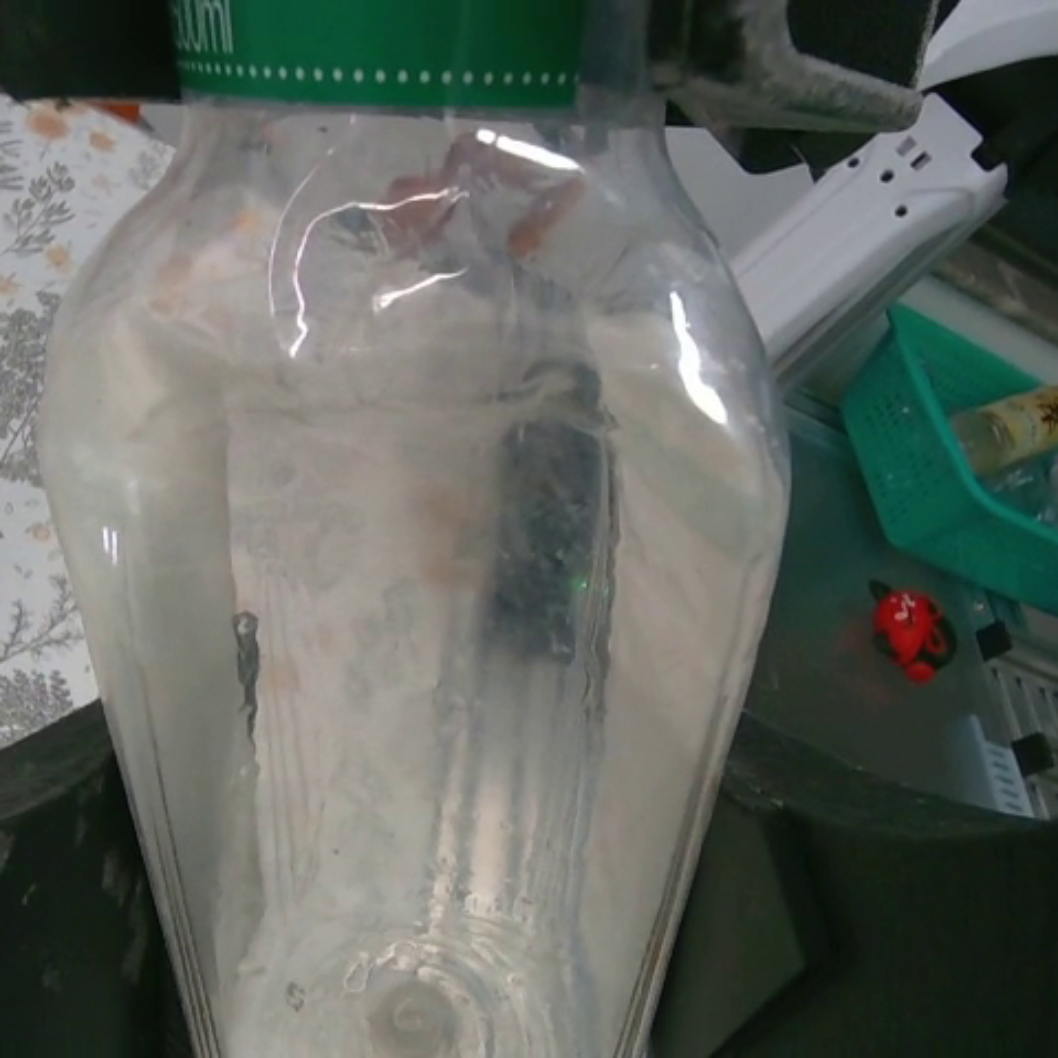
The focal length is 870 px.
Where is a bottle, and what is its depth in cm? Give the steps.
Position in the image: (1030, 424)
Edges: (1014, 397), (1033, 456)
Size in the image = √((1033 − 1014)² + (456 − 397)²) = 62 px
Physical size ≈ 5.8 cm
Depth = focal length × physical size / size in the image = 870 × 5.8 / 62 = 81.4 cm
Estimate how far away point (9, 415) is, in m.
0.484
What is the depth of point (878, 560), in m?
0.770
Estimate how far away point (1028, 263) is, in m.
0.854
